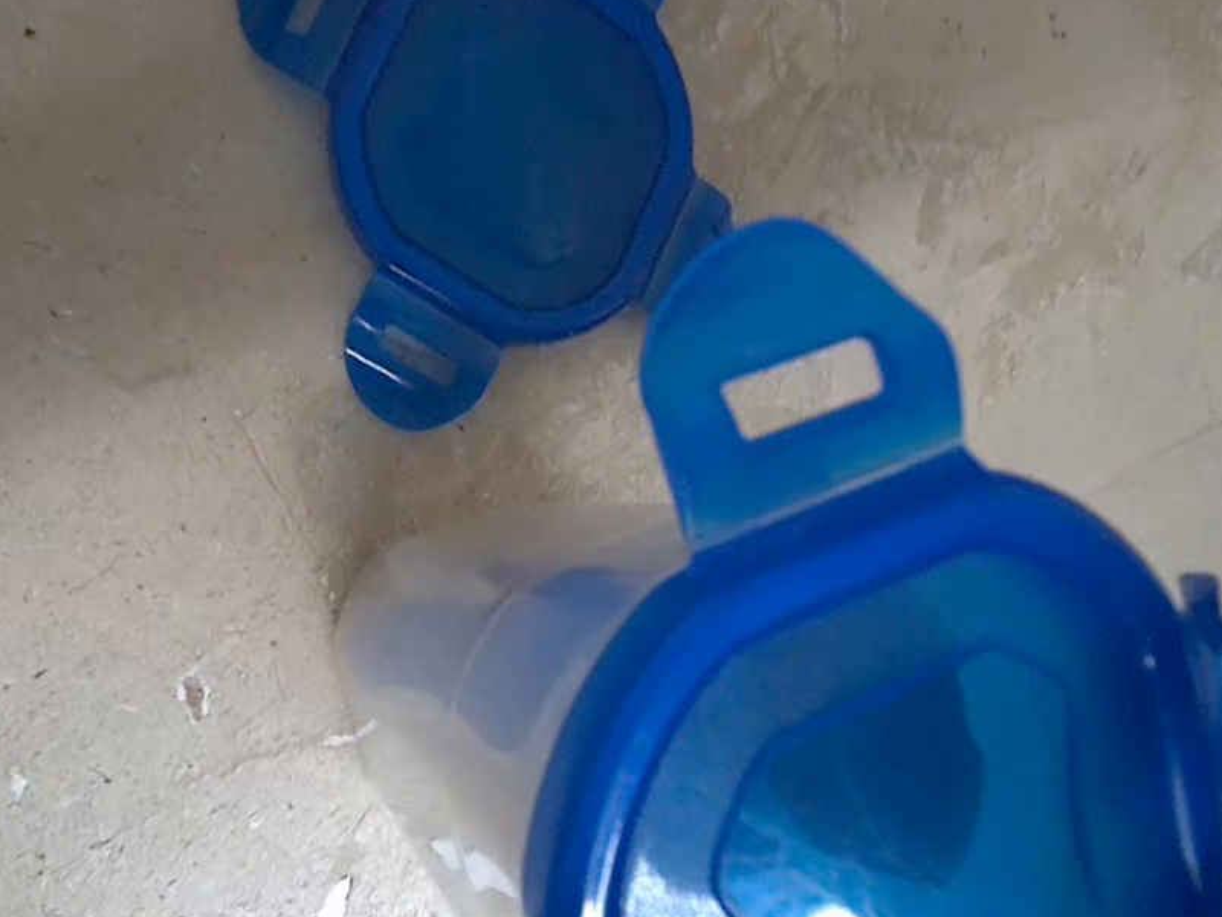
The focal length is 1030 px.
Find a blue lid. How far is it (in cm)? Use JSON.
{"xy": [484, 55], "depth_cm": 22.9}
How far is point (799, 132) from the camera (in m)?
0.264
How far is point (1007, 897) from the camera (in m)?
0.111
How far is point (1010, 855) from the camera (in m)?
0.110
